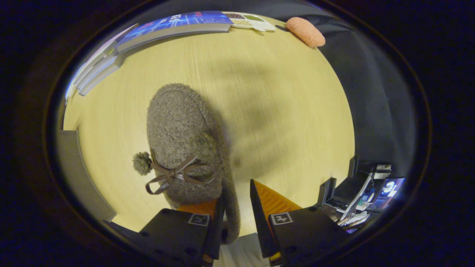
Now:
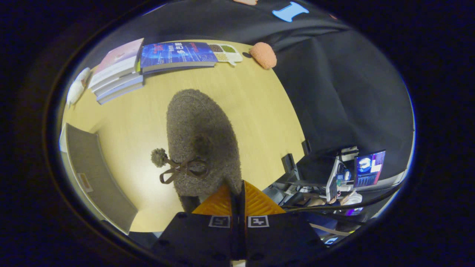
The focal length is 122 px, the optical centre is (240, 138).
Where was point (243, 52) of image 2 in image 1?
[276, 25]
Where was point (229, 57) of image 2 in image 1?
[254, 24]
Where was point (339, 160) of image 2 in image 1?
[371, 177]
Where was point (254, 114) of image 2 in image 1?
[296, 110]
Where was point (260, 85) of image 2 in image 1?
[306, 64]
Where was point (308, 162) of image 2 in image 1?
hidden
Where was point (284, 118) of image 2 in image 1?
[338, 121]
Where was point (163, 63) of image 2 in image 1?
[142, 35]
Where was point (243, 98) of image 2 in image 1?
[277, 78]
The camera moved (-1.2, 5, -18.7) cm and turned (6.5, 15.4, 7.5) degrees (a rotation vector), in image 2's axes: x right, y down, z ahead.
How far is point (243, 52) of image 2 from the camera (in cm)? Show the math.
Same point in image 1: (276, 25)
Lens distortion: too large to triangulate
Estimated depth ≈ 48.6 cm
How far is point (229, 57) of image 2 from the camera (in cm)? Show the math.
Same point in image 1: (254, 24)
Lens distortion: too large to triangulate
Estimated depth ≈ 40.4 cm
